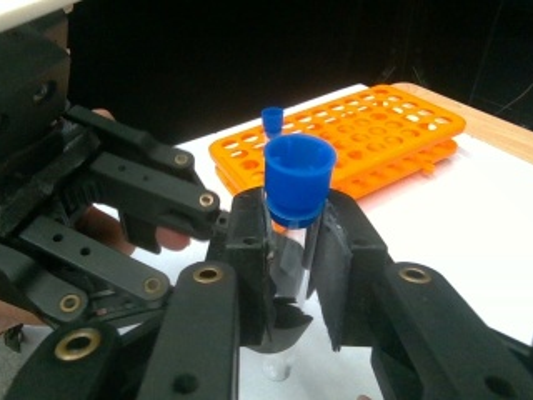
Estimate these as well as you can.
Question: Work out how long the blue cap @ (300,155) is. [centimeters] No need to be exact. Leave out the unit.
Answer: 2

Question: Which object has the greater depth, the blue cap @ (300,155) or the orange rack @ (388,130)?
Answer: orange rack

